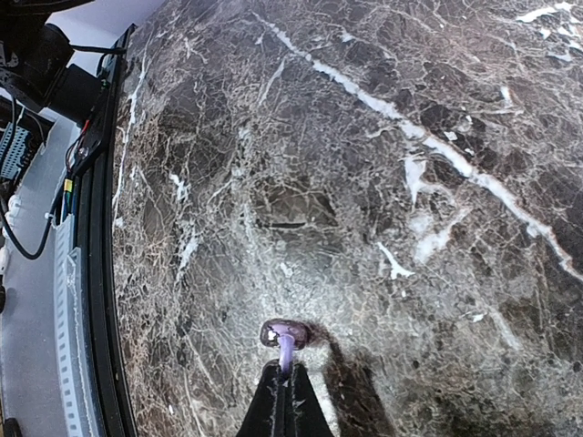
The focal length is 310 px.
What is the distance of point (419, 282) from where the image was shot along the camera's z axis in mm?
102

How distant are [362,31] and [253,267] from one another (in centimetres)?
14.1

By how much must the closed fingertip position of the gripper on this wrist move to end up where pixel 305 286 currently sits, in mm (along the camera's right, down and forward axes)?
(9, -25, 32)

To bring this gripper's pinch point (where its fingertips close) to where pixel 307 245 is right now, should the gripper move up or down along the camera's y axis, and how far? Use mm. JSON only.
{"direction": "up", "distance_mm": 41}

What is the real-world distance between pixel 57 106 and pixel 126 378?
306 millimetres

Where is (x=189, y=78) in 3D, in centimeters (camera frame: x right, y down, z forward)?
(-7.7, -11.6, 23.2)

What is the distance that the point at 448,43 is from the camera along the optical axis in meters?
0.120

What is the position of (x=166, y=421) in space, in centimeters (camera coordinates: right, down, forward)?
(-6.6, 11.4, 14.2)

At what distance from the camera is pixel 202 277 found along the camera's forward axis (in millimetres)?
157

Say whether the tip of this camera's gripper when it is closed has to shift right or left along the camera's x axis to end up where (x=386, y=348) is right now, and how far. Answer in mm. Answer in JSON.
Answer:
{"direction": "right", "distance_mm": 37}

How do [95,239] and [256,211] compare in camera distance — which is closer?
[256,211]

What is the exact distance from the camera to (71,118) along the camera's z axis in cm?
30.7

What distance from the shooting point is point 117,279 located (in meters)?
0.202

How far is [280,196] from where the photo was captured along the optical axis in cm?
14.6

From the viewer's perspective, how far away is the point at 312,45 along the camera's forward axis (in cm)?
16.7

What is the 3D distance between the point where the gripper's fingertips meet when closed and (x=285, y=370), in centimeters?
0.3

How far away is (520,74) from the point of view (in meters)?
0.098

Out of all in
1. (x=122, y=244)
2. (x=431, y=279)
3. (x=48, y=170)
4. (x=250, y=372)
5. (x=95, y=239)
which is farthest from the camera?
(x=48, y=170)

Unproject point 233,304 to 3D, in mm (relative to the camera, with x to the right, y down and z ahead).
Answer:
(-23, 40, 142)

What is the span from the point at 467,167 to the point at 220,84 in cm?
16.8

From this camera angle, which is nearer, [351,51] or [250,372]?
[250,372]

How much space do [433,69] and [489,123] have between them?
3.9cm

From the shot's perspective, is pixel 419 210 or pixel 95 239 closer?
pixel 419 210

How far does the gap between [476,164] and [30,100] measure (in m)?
0.392

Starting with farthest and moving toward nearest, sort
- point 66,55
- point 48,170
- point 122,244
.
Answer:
point 48,170, point 66,55, point 122,244

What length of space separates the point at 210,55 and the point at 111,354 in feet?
0.794

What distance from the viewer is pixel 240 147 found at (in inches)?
6.72
